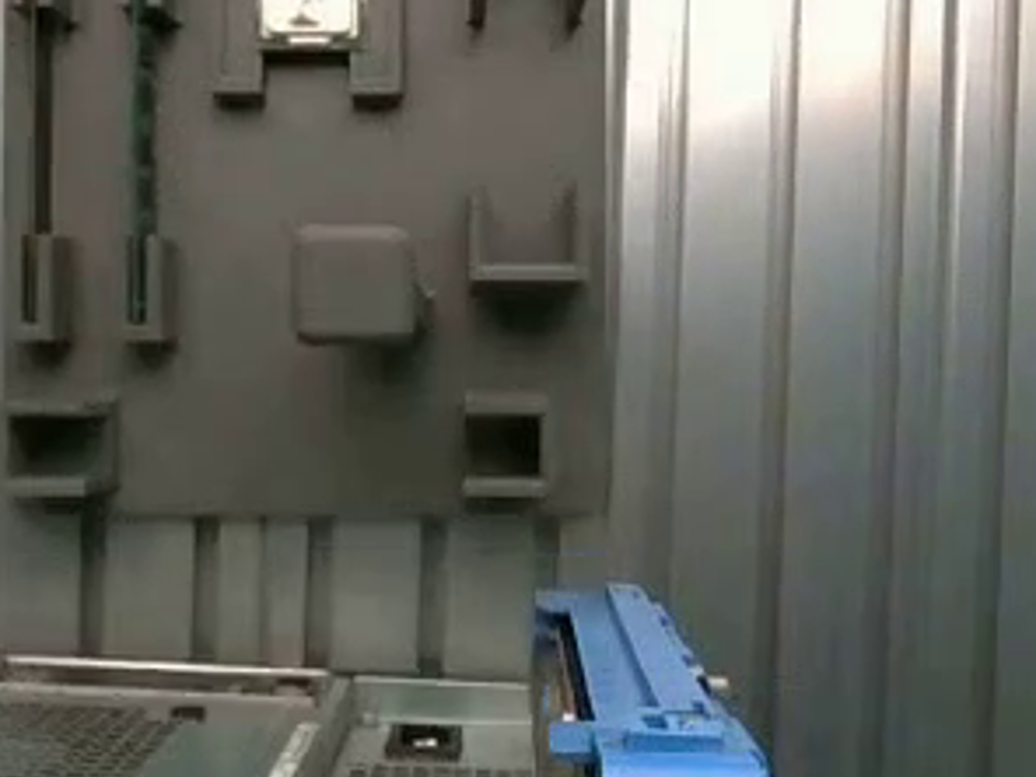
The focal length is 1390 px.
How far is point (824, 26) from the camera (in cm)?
49.2
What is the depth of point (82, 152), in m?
0.47
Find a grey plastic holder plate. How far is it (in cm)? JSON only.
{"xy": [313, 110], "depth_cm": 47.6}
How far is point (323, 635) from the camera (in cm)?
48.7
